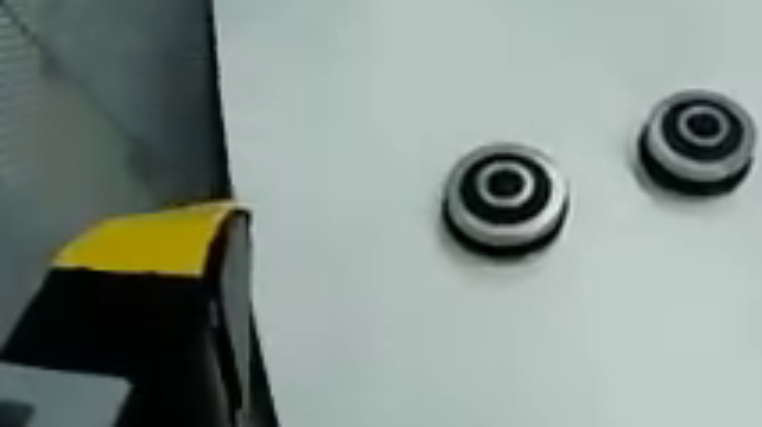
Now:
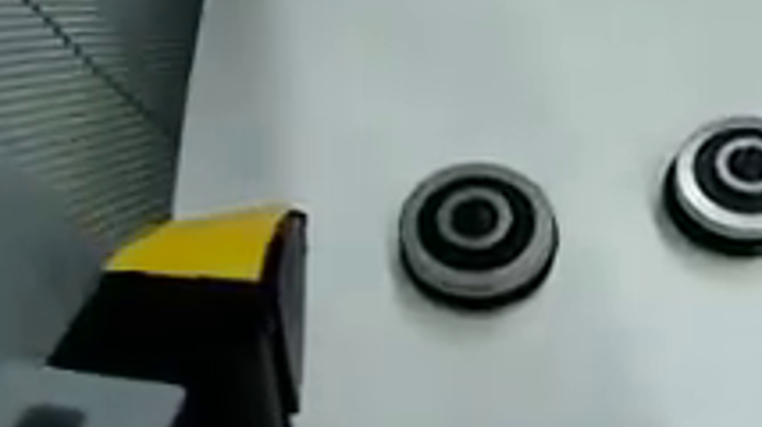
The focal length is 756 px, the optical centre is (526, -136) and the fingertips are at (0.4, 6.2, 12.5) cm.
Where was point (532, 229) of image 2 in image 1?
[549, 190]
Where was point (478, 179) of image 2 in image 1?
[505, 155]
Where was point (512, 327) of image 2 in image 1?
[535, 271]
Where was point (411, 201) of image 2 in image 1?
[453, 172]
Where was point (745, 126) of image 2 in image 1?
[697, 97]
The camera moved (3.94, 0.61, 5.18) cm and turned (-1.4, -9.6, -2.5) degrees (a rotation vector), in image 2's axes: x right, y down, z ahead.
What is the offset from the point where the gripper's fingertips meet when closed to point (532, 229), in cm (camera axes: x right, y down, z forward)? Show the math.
Same point in image 1: (549, 190)
Lens distortion: large, but it has little effect on this depth
Corrected for the turn = (549, 190) rotated by (1.4, 9.6, 2.5) degrees = (663, 177)
Parallax in x = 663 - 532 = 131 px
Pixels from centre = 663 - 526 = 137 px
Depth = (focal length · move right - pixels from centre · move ahead) / parallax = (756 · 3.94 - 137 · 5.18) / 131 = (2978.64 - 709.66) / 131 = 2268.98 / 131 = 17.3 cm
Right of the camera ≈ 0.1 cm
Down from the camera ≈ 9.1 cm
Offset = (right, down, depth) - fingertips = (0.1, 9.1, 17.3) - (0.4, 6.2, 12.5) = (-0.3, 2.9, 4.8) cm
Between the fingers? no
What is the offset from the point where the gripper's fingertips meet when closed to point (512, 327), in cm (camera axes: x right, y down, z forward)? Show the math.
Same point in image 1: (535, 271)
Lens distortion: large, but it has little effect on this depth
Corrected for the turn = (535, 271) rotated by (1.4, 9.6, 2.5) degrees = (645, 256)
Parallax in x = 645 - 512 = 133 px
Pixels from centre = 645 - 526 = 119 px
Depth = (focal length · move right - pixels from centre · move ahead) / parallax = (756 · 3.94 - 119 · 5.18) / 133 = (2978.64 - 616.42) / 133 = 2362.22 / 133 = 17.8 cm
Right of the camera ≈ -0.4 cm
Down from the camera ≈ 12.7 cm
Offset = (right, down, depth) - fingertips = (-0.4, 12.7, 17.8) - (0.4, 6.2, 12.5) = (-0.8, 6.5, 5.3) cm
Between the fingers? no
